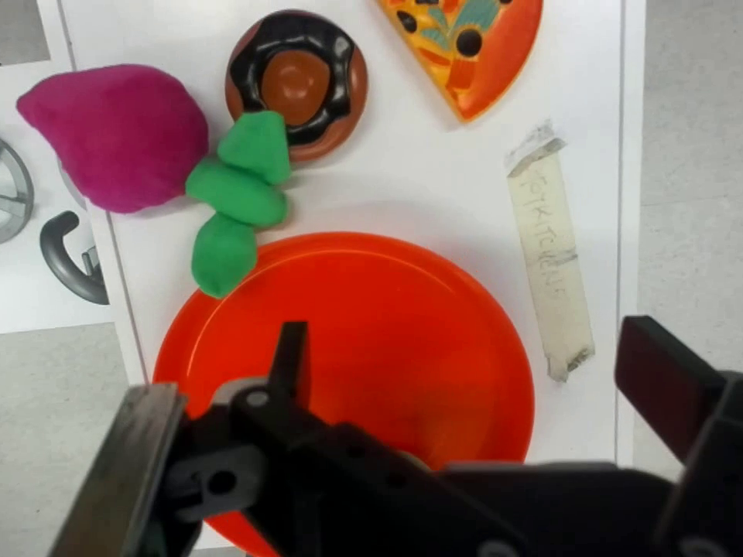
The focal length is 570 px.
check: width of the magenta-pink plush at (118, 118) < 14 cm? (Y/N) Y
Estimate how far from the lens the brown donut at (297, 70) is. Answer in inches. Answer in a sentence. The brown donut at (297, 70) has a depth from the camera of 9.0 in.
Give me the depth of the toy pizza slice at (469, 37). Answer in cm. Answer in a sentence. The distance from the camera to the toy pizza slice at (469, 37) is 23.4 cm.
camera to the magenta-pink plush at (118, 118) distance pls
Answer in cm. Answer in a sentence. From where the picture was taken, the magenta-pink plush at (118, 118) is about 21.7 cm away.
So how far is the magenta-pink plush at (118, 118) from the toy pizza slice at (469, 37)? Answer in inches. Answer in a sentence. Measured point to point, the magenta-pink plush at (118, 118) and the toy pizza slice at (469, 37) are 5.6 in apart.
